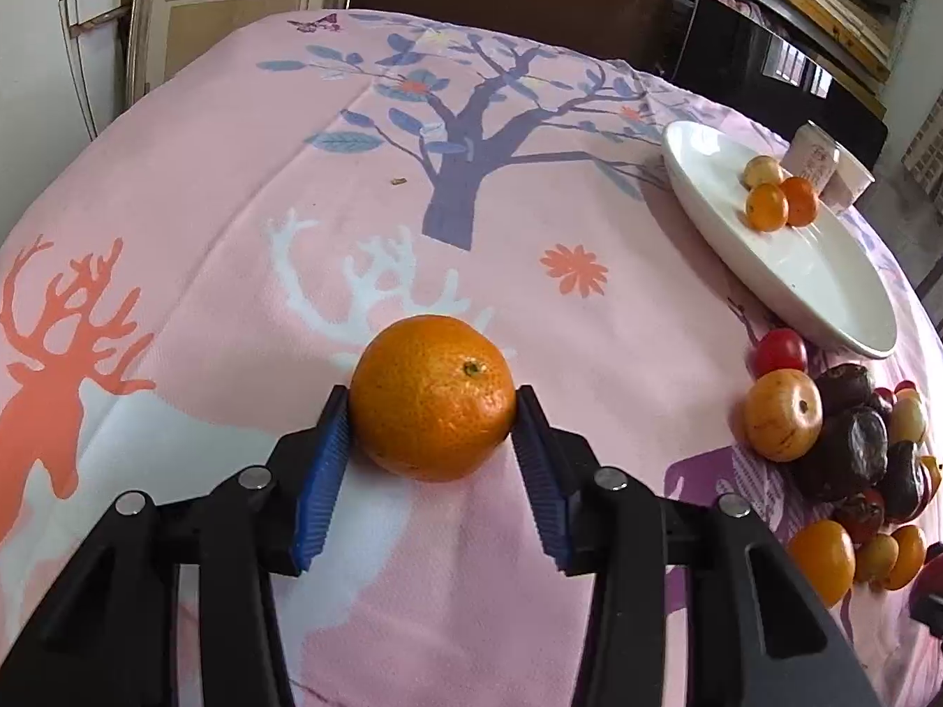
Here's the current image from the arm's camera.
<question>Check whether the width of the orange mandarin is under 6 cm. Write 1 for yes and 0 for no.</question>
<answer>1</answer>
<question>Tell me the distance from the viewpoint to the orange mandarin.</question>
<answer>That's 9.9 cm.</answer>
